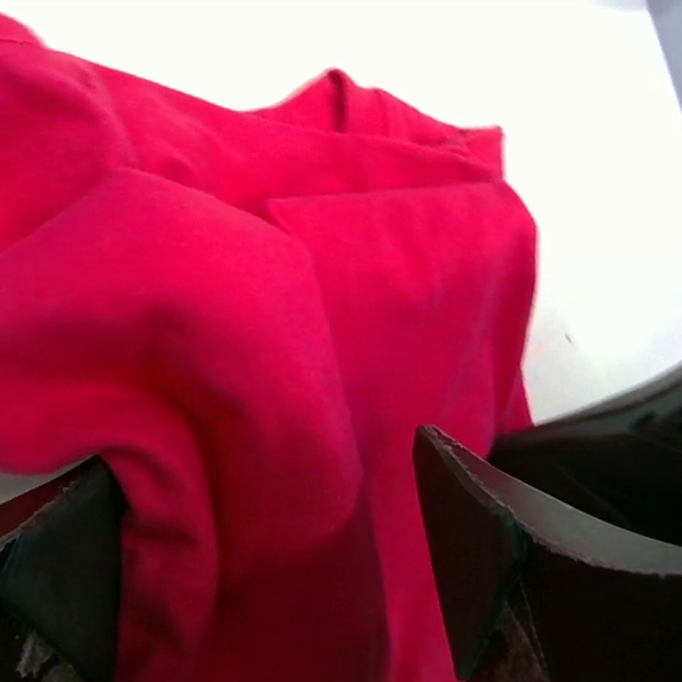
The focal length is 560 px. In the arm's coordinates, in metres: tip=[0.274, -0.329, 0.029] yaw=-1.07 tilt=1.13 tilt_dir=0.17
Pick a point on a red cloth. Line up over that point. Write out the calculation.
Red cloth: pixel (144, 276)
Spot straight below the gripper: (285, 437)
Gap right in the image ≈ -0.047 m
Gap up in the image ≈ 0.031 m
Image right, in the arm's axes = (cos(yaw), sin(yaw)) = (cos(-1.07), sin(-1.07)) = (0.480, -0.877)
Image up, in the arm's axes = (-sin(yaw), cos(yaw)) = (0.877, 0.480)
Move = gap right × image right + gap up × image up = -0.047 × (0.480, -0.877) + 0.031 × (0.877, 0.480) = (0.005, 0.056) m
New position = tip + move = (0.274, -0.329) + (0.005, 0.056) = (0.279, -0.273) m
Distance to move = √(0.005² + 0.056²) = 0.056 m
Lined up to begin with (within 0.02 m)? 0.056 ≥ 0.02, so no
